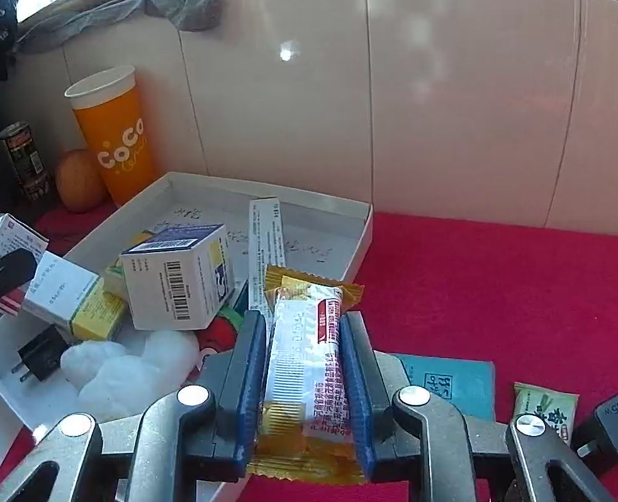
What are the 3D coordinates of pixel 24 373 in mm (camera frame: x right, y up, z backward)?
(-251, -113, -265)

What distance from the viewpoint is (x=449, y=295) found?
313 millimetres

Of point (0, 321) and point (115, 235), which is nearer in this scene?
point (0, 321)

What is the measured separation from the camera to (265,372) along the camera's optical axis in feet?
0.346

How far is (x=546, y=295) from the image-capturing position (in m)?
0.295

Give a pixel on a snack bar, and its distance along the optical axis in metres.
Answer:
(306, 373), 0.105 metres

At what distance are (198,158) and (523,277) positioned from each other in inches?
14.84

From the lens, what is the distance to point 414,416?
0.245 feet

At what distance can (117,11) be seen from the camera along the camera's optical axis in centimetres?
33.9

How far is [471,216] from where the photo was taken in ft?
1.277

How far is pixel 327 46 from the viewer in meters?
0.324

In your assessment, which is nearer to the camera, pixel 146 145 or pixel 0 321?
pixel 0 321

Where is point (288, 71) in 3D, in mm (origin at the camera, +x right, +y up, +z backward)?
(-19, 174, -349)

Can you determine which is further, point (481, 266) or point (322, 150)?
point (322, 150)

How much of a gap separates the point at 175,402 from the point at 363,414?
0.040 m

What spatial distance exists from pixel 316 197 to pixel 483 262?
0.172 meters

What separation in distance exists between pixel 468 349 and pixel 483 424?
0.693 feet

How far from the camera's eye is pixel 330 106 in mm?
362
